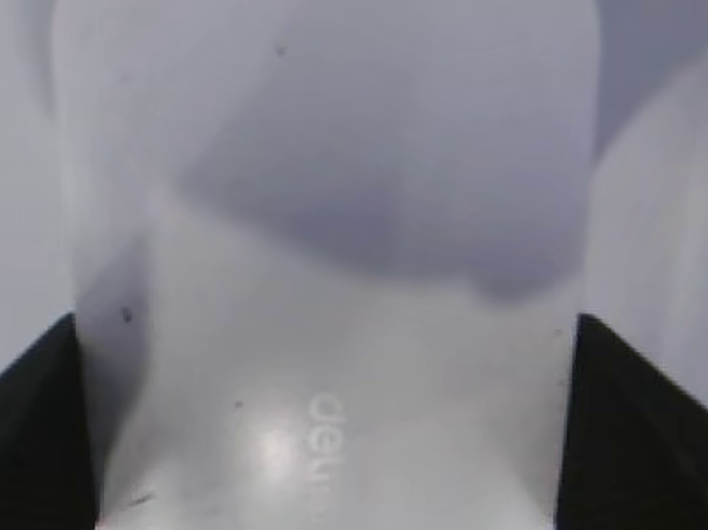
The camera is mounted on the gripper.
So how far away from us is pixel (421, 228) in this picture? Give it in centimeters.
10.1 centimeters
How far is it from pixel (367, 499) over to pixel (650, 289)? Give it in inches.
2.8 inches
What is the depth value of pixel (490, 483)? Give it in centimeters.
11.5 centimeters
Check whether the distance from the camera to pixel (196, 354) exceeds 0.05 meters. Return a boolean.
True
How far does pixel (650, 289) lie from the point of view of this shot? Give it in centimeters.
15.8 centimeters
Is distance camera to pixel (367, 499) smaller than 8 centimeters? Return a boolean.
False
